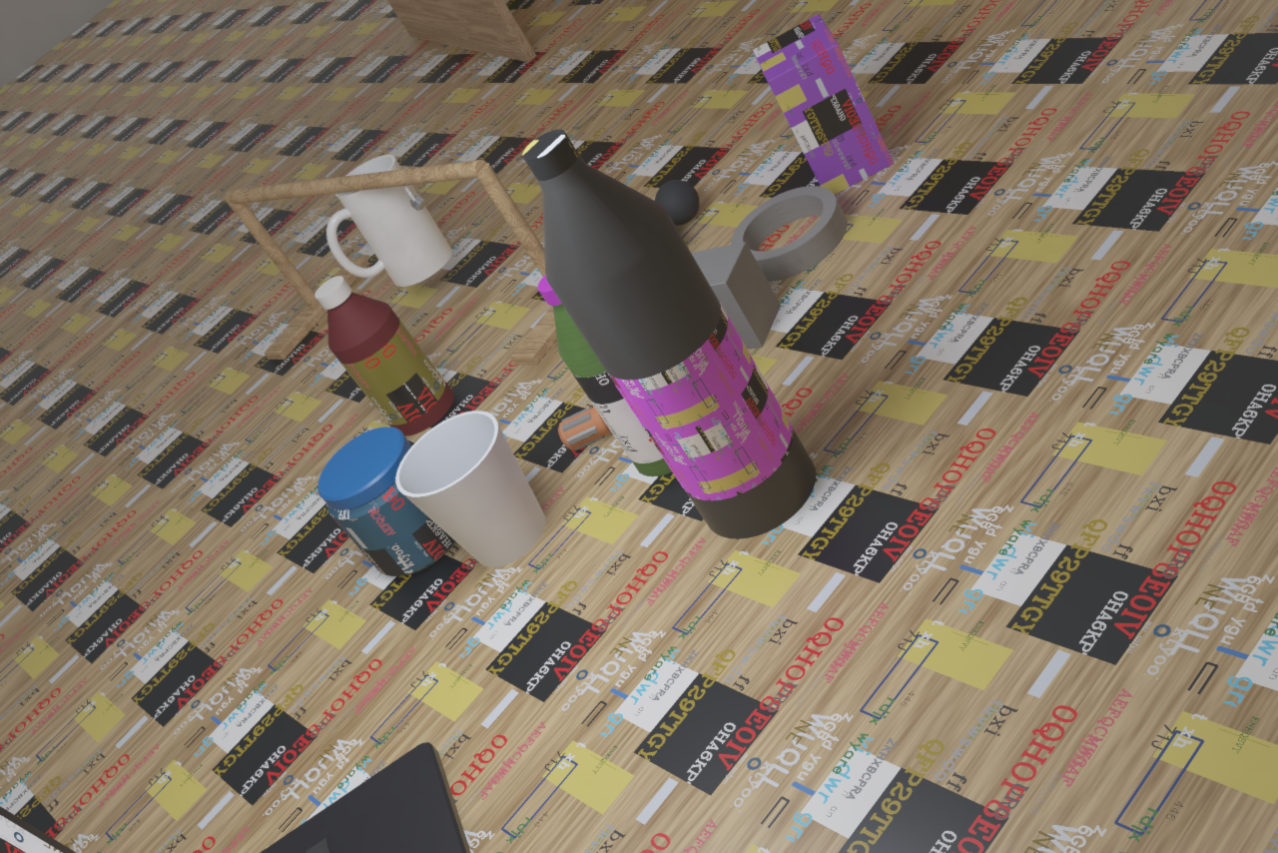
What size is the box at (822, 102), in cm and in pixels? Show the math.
Physical span ≈ 14.5 cm
Endpoints: (787, 31), (861, 180)
Span in the image = √((861 − 787)² + (180 − 31)²) = 166 px
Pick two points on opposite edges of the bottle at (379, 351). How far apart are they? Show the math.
Physical span ≈ 6.4 cm
Endpoints: (350, 374), (408, 331)
Span in the image = √((408 − 350)² + (374 − 331)²) = 72 px
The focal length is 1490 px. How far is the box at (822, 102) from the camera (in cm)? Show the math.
Depth = focal length × physical span ÷ span in the image = 1490 × 14.5 ÷ 166 = 130.2 cm
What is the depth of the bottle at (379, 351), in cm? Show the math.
Depth = focal length × physical span ÷ span in the image = 1490 × 6.4 ÷ 72 = 132.4 cm
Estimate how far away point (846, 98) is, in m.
1.278
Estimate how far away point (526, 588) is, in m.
1.123
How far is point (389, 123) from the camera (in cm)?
204.9
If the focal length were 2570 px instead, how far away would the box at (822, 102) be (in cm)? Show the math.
Depth = focal length × physical span ÷ span in the image = 2570 × 14.5 ÷ 166 = 224.5 cm
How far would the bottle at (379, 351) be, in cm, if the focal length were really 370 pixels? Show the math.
Depth = focal length × physical span ÷ span in the image = 370 × 6.4 ÷ 72 = 32.9 cm
